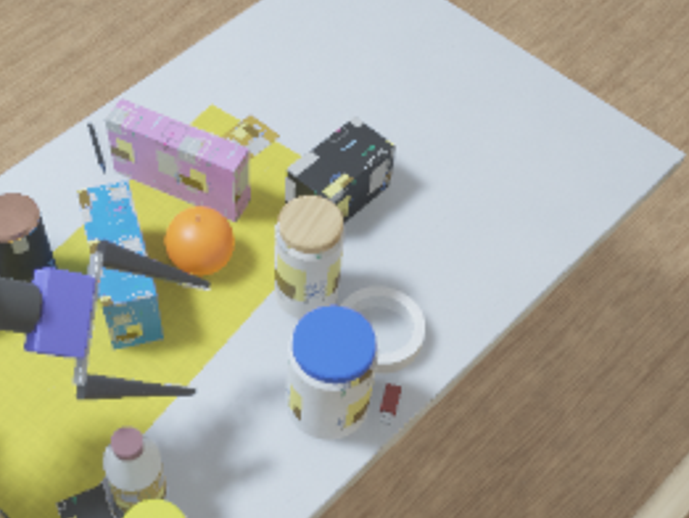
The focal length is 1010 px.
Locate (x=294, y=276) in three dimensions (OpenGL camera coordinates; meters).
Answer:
(-0.055, -0.019, -1.085)

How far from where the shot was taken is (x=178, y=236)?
113.2cm

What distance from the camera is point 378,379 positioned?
1119mm

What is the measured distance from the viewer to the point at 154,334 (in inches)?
43.88

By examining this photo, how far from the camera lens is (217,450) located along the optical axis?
105.5 centimetres

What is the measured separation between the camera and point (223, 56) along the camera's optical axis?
1.391 meters

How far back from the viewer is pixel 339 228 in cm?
105.6

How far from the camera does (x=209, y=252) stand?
1.131 meters

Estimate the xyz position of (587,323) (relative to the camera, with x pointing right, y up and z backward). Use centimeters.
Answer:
(54.0, -14.7, -228.8)

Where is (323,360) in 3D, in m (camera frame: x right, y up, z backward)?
(-0.021, -0.098, -0.969)

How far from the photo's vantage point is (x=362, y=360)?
97.2 cm

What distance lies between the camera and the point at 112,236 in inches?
43.06

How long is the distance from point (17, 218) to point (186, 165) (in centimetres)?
21.3
